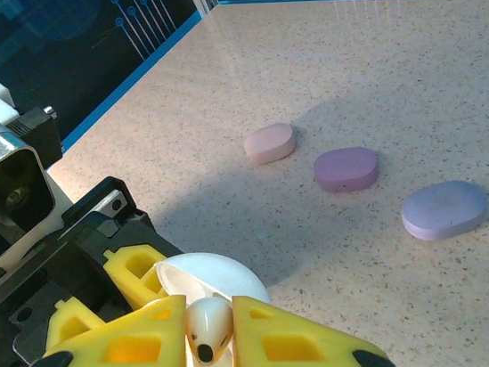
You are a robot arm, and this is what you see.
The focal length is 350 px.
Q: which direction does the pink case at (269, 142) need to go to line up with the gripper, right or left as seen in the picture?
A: Left.
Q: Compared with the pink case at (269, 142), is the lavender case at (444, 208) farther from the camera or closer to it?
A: Closer.
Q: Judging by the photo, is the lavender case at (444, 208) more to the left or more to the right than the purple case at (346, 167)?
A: Right.
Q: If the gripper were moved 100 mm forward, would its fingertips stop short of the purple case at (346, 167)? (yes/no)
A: Yes.
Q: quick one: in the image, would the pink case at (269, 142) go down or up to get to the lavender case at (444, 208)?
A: Down.
